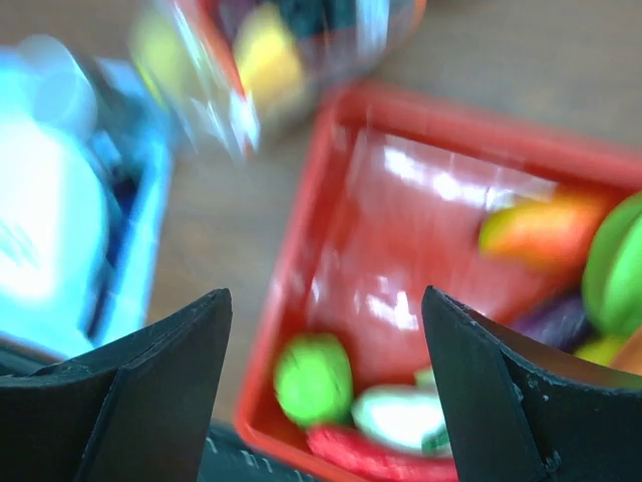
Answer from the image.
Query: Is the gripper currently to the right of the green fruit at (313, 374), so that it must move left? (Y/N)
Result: Y.
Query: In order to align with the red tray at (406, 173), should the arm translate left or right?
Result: right
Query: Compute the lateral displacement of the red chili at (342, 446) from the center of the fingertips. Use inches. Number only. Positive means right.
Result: 0.5
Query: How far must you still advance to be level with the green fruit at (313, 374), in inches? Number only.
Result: 1.7
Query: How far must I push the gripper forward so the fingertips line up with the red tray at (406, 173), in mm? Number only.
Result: 190
